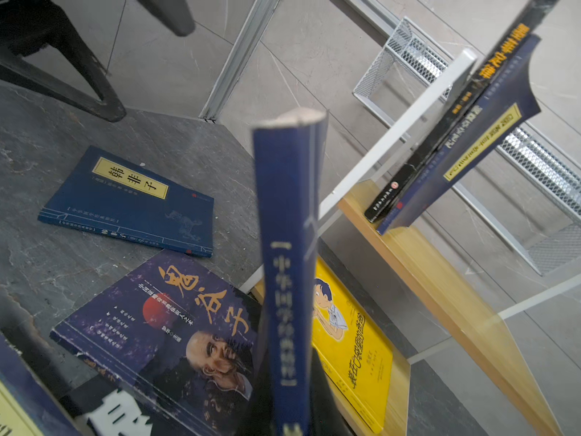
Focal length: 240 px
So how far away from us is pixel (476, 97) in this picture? ~20cm
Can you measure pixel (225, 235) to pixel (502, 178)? ~54cm
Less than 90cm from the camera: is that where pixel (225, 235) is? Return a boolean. True
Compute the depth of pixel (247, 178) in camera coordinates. ~59cm
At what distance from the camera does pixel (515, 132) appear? ~43cm
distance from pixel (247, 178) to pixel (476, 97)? ~47cm
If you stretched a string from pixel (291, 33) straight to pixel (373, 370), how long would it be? ~70cm
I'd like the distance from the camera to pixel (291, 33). ~61cm
